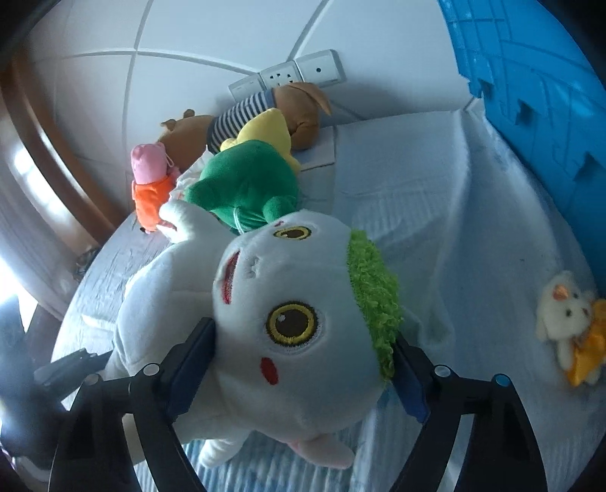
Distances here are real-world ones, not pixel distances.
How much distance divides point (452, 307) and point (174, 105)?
27.41 inches

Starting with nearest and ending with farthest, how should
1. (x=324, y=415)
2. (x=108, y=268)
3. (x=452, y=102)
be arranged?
1. (x=324, y=415)
2. (x=452, y=102)
3. (x=108, y=268)

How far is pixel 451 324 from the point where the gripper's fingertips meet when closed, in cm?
11.2

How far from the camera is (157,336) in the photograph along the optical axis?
10.9cm

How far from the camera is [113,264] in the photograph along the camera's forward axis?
1.503 feet

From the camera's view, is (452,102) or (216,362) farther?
(452,102)

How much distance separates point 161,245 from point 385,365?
1.425 feet

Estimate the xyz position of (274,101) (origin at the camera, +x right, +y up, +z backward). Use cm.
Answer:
(-4.3, 28.3, -35.4)

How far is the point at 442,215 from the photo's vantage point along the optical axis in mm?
209

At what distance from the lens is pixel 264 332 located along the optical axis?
0.092 meters

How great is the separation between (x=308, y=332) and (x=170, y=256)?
107mm

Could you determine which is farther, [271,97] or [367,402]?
[271,97]

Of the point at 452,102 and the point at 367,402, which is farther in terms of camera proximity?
the point at 452,102

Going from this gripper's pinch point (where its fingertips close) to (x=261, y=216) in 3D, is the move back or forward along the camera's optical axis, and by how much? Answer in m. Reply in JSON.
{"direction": "forward", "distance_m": 0.134}

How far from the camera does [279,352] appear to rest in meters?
0.088

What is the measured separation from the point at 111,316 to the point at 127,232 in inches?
13.26

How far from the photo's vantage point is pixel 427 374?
69 millimetres

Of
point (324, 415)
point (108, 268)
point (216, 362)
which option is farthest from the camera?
point (108, 268)

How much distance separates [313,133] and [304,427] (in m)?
0.439

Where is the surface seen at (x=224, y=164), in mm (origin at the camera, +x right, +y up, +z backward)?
(-86, 110, -248)

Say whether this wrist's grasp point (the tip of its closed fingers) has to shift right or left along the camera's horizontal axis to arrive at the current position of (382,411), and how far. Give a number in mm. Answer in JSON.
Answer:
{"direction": "right", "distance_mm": 56}

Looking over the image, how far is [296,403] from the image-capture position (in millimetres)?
81

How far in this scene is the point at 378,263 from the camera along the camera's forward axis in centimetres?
11.2

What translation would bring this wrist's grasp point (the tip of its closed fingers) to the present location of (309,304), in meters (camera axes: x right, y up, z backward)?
(0.004, 0.018, 0.034)

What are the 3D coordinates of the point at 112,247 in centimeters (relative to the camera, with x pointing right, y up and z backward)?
(-55.9, 3.3, -54.2)

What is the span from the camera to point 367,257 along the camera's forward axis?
0.111 meters

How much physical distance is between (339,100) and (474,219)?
16.54 inches
